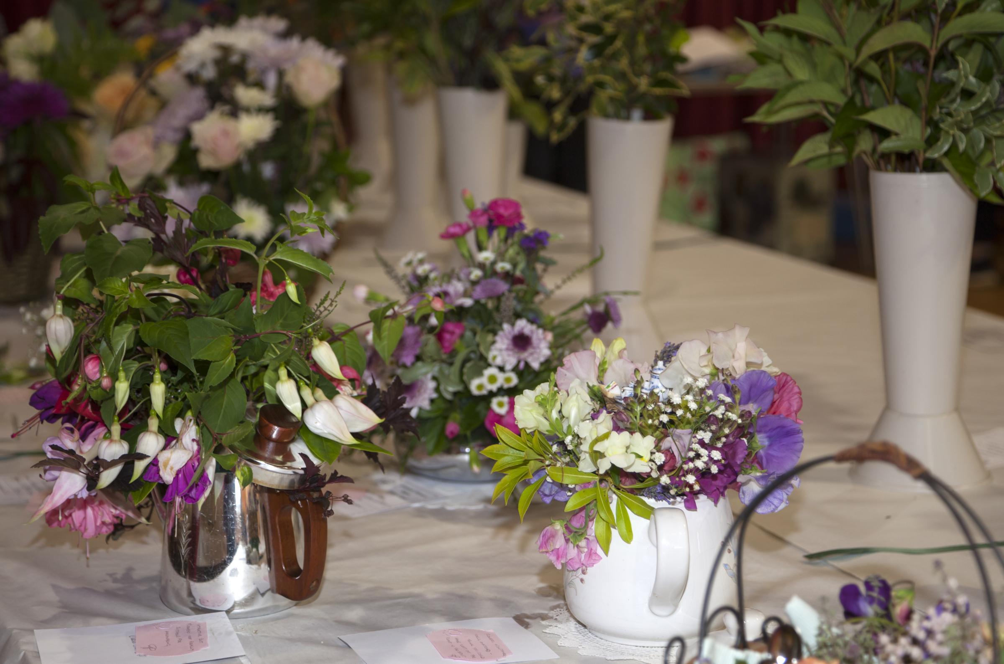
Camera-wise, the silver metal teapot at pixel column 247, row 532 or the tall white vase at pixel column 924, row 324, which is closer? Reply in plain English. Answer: Measured from the camera, the closer of the silver metal teapot at pixel column 247, row 532 and the tall white vase at pixel column 924, row 324 is the silver metal teapot.
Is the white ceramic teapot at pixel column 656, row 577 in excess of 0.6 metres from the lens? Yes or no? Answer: Yes.
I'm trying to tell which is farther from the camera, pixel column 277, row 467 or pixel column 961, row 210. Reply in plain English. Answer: Seen from the camera, of pixel column 277, row 467 and pixel column 961, row 210 the further one is pixel column 961, row 210.
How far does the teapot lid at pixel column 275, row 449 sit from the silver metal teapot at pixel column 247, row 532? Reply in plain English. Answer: distance from the silver metal teapot at pixel column 247, row 532 to the teapot lid at pixel column 275, row 449 is roughly 0.08 metres
